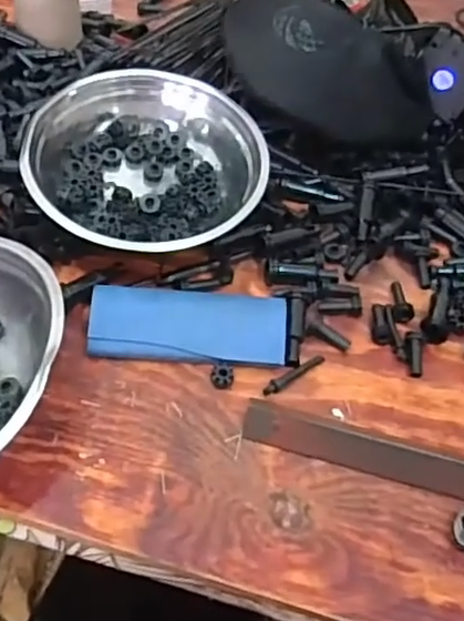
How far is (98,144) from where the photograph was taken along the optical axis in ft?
2.155

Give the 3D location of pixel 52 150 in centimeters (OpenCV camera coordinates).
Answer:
(-17.7, -15.7, 63.8)

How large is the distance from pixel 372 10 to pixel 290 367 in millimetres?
392

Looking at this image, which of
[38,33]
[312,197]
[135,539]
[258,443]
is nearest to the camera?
[135,539]

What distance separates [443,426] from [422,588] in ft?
0.413

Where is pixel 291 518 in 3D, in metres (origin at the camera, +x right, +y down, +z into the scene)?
(0.040, 0.143, 0.503)

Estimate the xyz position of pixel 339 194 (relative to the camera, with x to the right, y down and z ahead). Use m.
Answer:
(0.111, -0.121, 0.701)

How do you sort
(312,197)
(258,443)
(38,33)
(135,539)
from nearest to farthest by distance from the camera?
1. (135,539)
2. (258,443)
3. (312,197)
4. (38,33)

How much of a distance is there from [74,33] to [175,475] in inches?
22.38

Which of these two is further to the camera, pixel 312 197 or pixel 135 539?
pixel 312 197

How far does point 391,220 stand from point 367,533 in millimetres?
295

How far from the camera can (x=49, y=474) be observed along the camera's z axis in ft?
1.638

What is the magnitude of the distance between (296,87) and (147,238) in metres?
0.230

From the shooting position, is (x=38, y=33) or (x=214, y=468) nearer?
(x=214, y=468)

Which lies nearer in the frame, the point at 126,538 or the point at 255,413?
the point at 126,538

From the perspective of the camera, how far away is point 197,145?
67.9 cm

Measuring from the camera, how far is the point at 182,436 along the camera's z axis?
53.0cm

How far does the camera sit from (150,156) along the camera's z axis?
0.661 meters

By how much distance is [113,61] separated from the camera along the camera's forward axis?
0.784 meters

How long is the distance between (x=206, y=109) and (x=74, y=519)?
14.50 inches

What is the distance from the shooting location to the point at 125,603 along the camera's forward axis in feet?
3.597

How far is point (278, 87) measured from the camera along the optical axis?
2.197 feet

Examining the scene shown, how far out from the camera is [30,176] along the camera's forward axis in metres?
0.571
